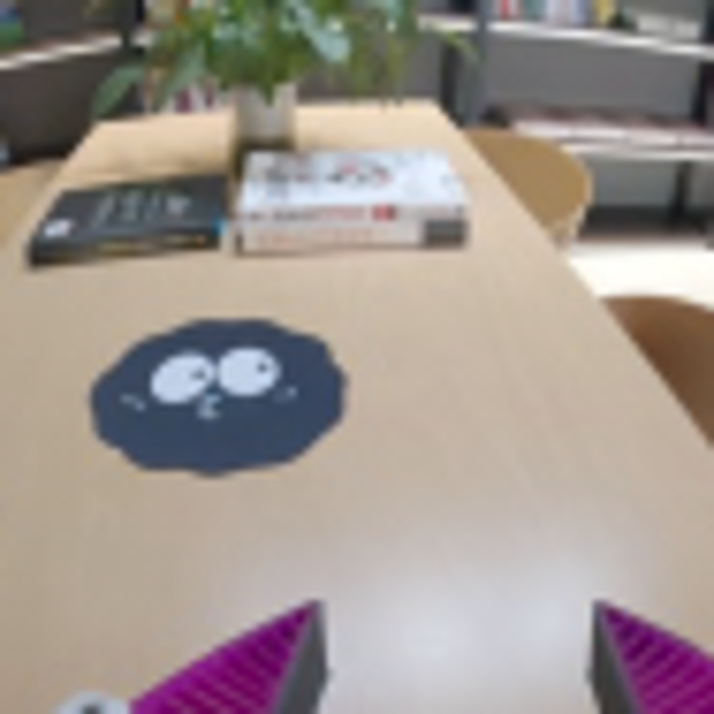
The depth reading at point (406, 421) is 52 cm.
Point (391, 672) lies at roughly 35 cm from the camera.
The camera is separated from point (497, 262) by 74 cm.
